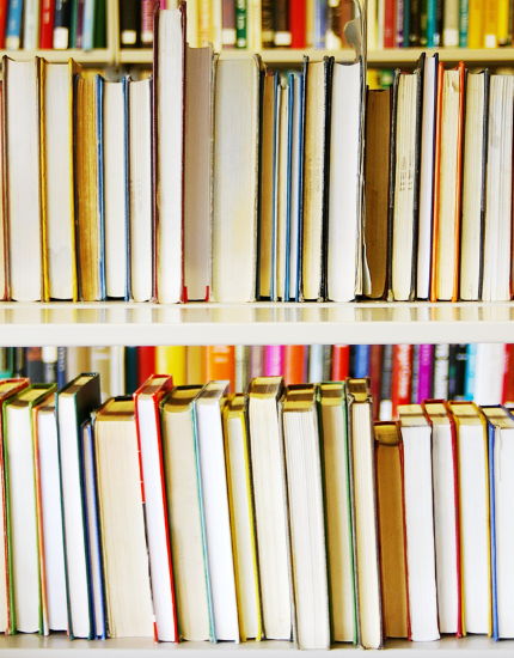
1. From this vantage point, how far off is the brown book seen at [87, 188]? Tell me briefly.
I'd estimate 91.3 cm.
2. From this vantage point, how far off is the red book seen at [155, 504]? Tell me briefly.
I'd estimate 87.3 cm.
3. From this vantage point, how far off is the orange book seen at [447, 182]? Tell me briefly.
I'd estimate 90.5 cm.
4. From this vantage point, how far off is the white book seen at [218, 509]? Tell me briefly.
I'd estimate 87.7 cm.
